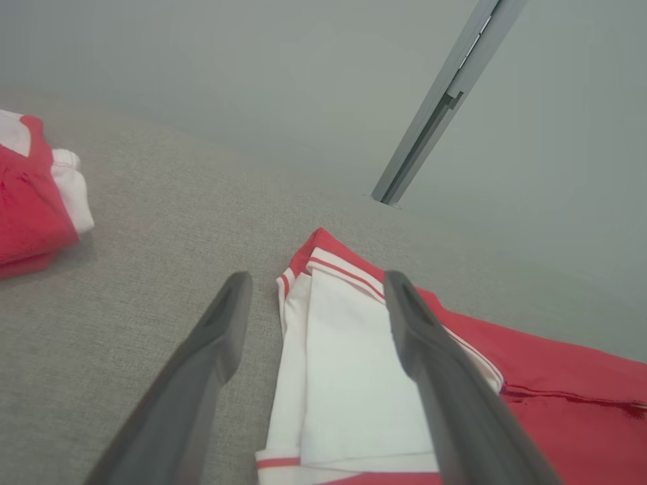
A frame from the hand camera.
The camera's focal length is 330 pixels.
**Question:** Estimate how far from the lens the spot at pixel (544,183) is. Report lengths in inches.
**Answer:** Approximately 28.6 in.

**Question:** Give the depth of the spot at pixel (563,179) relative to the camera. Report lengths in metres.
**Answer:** Approximately 0.719 m.

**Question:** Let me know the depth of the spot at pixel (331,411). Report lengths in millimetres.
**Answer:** Approximately 176 mm.

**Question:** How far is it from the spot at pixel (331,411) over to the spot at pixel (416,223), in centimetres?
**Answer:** Approximately 30.0 cm.

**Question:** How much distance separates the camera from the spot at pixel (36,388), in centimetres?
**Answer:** Approximately 14.3 cm.

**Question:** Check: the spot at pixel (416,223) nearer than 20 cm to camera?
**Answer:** No.

